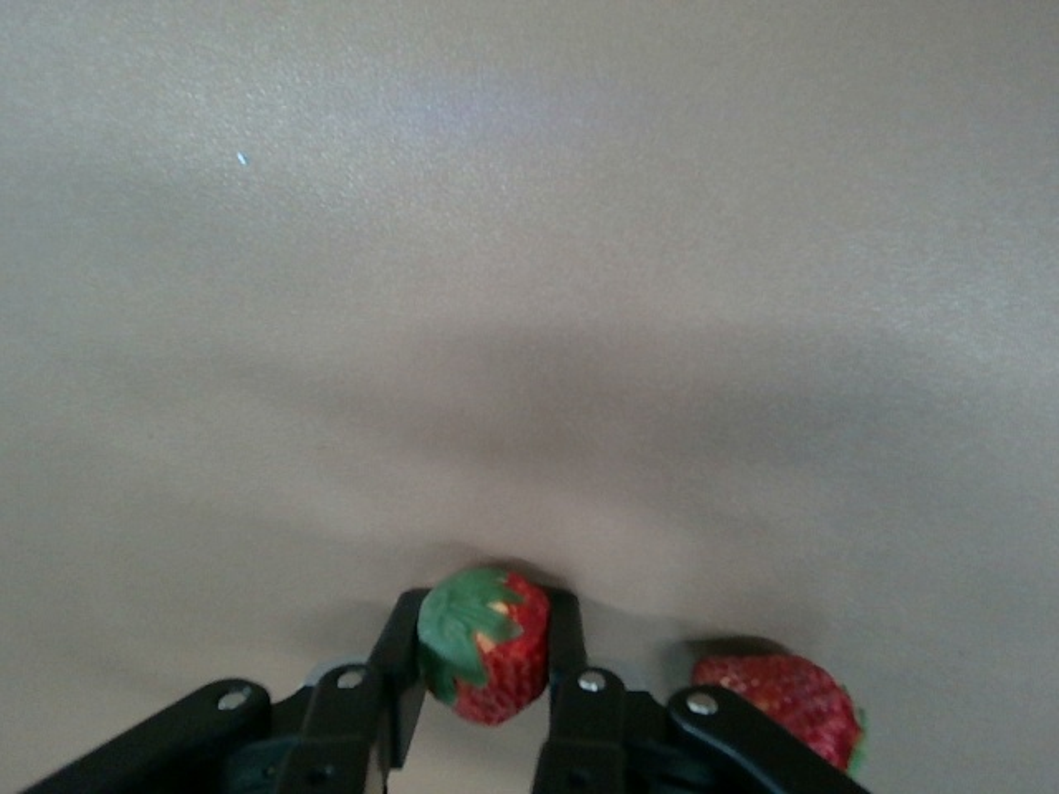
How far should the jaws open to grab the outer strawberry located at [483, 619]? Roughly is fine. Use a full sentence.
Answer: From the image, the width of the outer strawberry located at [483, 619] is estimated at 0.03 m.
